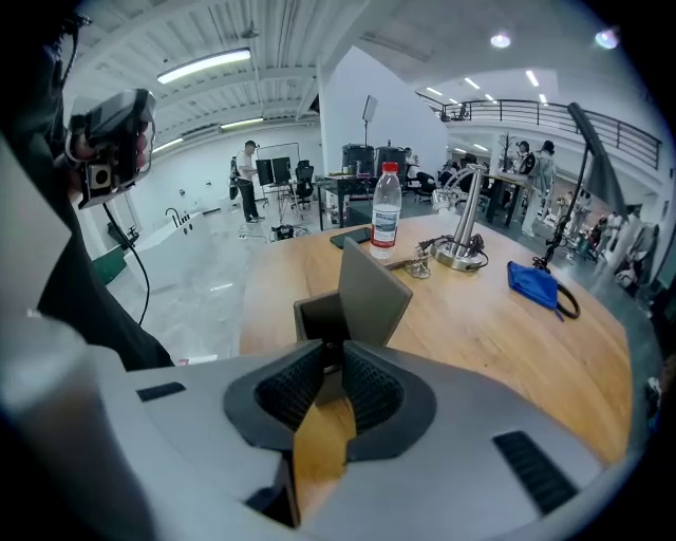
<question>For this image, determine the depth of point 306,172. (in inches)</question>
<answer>About 131.1 inches.</answer>
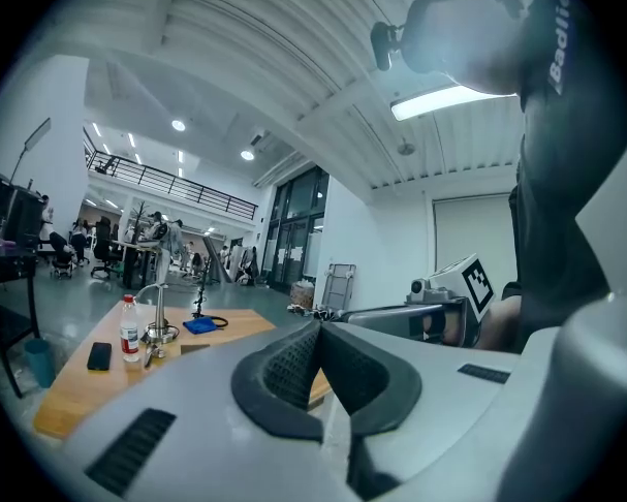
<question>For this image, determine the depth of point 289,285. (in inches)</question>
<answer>About 173.4 inches.</answer>
